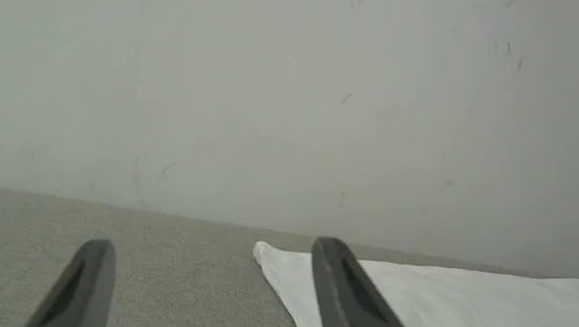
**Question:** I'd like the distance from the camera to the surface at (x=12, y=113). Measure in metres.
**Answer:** About 0.585 metres

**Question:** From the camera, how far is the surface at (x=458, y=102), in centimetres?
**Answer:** About 61.5 centimetres

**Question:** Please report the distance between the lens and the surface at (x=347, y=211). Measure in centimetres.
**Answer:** About 66.3 centimetres

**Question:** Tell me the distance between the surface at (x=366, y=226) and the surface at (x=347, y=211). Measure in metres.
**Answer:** About 0.034 metres

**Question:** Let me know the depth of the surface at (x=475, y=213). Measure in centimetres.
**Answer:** About 67.5 centimetres

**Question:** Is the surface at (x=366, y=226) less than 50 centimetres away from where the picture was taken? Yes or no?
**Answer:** No

